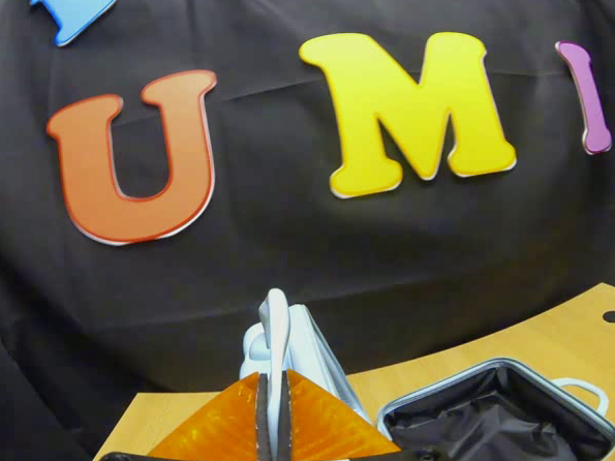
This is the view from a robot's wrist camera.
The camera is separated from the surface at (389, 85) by 444 mm.
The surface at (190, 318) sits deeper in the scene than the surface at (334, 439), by 390 mm.
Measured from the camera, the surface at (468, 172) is 465 mm away.
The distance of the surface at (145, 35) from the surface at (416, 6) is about 486 mm.
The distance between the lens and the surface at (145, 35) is 425 mm.
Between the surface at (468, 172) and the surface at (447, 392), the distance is 368 mm.
